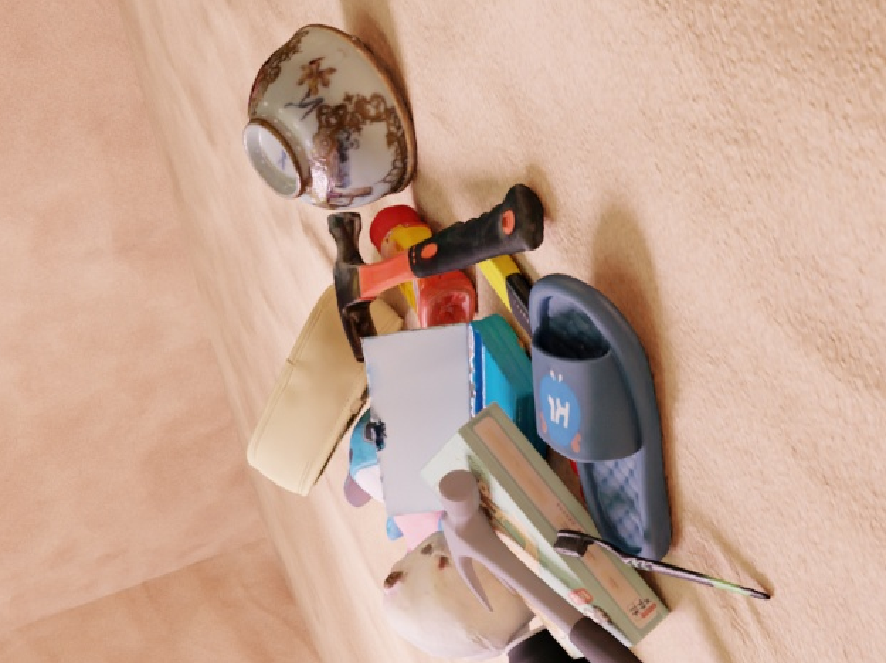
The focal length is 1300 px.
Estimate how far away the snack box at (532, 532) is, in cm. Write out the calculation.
Opposite edges: (453, 434), (651, 631)
Actual size across the view ≈ 20.6 cm
Apparent size = √((651 - 453)² + (631 - 434)²) = 279 px
Distance from the camera = focal length · actual size / apparent size = 1300 · 20.6 / 279 = 96.0 cm
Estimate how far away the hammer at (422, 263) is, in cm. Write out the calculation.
Opposite edges: (333, 275), (542, 241)
Actual size across the view ≈ 16.2 cm
Apparent size = √((542 - 333)² + (275 - 241)²) = 212 px
Distance from the camera = focal length · actual size / apparent size = 1300 · 16.2 / 212 = 99.3 cm
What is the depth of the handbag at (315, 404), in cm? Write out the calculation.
Opposite edges: (382, 301), (286, 491)
Actual size across the view ≈ 22.3 cm
Apparent size = √((382 - 286)² + (491 - 301)²) = 213 px
Distance from the camera = focal length · actual size / apparent size = 1300 · 22.3 / 213 = 136.1 cm
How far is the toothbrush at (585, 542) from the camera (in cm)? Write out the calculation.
Opposite edges: (552, 543), (769, 592)
Actual size across the view ≈ 13.8 cm
Apparent size = √((769 - 552)² + (592 - 543)²) = 222 px
Distance from the camera = focal length · actual size / apparent size = 1300 · 13.8 / 222 = 80.8 cm
